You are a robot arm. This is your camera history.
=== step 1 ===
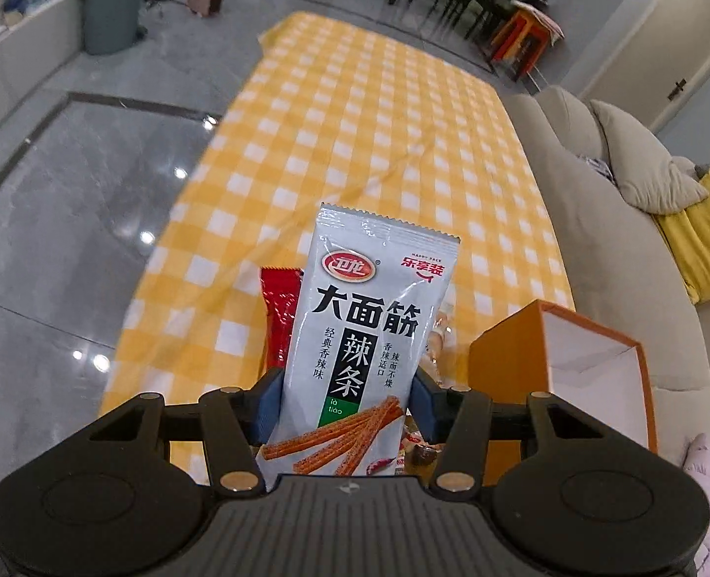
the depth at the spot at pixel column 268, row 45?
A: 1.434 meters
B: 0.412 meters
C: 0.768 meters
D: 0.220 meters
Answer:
C
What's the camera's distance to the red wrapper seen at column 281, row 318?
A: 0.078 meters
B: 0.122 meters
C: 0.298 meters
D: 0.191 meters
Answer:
C
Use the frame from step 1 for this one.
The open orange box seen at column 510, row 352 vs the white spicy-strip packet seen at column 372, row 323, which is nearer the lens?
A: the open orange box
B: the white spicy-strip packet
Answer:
B
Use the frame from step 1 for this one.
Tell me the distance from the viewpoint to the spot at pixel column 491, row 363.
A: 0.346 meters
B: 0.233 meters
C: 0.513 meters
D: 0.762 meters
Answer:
A
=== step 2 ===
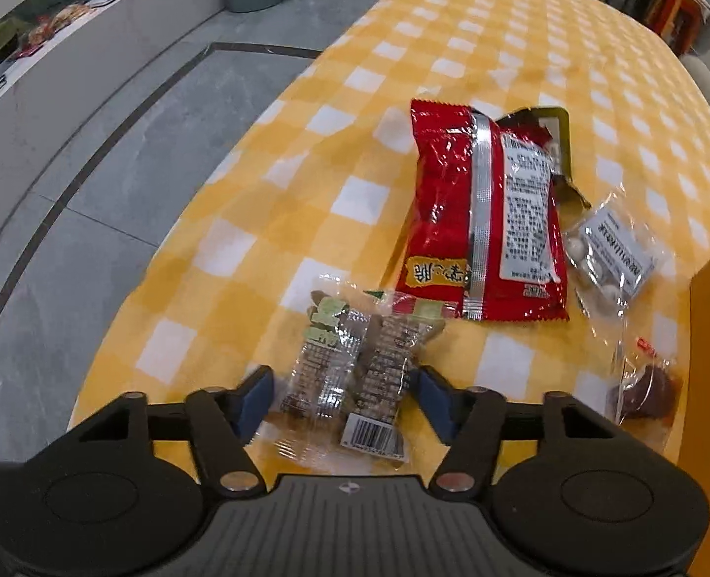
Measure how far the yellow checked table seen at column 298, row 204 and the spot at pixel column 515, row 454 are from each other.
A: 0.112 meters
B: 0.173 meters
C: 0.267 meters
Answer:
B
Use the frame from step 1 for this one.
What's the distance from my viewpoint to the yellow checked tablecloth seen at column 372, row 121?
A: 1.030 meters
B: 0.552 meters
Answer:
B
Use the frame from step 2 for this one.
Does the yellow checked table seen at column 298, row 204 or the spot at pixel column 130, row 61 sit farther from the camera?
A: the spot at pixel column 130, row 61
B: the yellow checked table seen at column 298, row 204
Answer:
A
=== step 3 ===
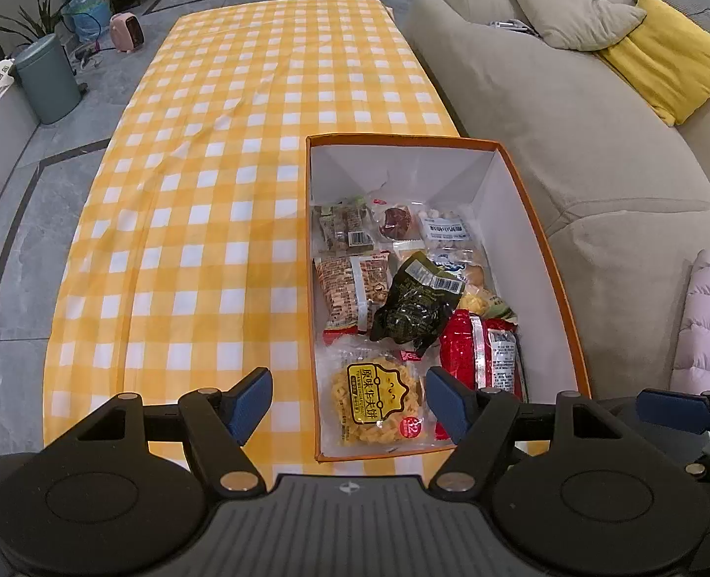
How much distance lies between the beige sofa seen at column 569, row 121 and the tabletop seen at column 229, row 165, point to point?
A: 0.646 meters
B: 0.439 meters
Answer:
A
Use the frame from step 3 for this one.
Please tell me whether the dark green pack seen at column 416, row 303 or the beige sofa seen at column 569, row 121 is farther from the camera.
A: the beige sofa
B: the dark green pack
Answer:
A
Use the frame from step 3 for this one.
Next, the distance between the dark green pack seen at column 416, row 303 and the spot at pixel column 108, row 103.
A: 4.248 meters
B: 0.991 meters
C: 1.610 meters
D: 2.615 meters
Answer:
C
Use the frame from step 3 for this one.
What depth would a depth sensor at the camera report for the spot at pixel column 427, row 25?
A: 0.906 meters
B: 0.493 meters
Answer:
A
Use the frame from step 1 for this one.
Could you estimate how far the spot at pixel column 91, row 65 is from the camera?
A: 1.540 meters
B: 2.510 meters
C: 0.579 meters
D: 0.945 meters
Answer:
D
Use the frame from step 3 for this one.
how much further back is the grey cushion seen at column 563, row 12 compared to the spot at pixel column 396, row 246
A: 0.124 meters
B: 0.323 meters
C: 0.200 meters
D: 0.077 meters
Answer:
B
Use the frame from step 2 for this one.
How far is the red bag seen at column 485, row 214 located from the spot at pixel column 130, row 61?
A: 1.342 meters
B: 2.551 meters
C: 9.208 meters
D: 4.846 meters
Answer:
A
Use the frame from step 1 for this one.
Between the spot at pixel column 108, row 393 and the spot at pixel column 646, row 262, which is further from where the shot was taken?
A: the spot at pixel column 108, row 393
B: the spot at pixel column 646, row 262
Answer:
B
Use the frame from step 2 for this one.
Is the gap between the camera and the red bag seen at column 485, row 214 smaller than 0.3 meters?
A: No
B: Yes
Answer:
B
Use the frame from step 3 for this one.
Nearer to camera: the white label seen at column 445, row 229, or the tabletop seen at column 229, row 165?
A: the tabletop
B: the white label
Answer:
B
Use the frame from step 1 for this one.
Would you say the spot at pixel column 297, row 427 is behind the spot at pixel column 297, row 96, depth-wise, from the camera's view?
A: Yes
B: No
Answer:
B
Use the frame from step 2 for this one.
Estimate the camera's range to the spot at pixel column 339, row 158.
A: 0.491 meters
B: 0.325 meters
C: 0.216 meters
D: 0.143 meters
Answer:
C
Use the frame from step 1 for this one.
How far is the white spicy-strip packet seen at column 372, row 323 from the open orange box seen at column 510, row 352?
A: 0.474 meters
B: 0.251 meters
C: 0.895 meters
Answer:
B
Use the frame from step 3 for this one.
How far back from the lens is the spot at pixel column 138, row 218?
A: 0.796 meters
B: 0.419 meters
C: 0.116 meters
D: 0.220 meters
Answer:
B
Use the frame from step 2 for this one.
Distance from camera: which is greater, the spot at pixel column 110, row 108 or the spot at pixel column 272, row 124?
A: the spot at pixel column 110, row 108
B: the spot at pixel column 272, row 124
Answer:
A
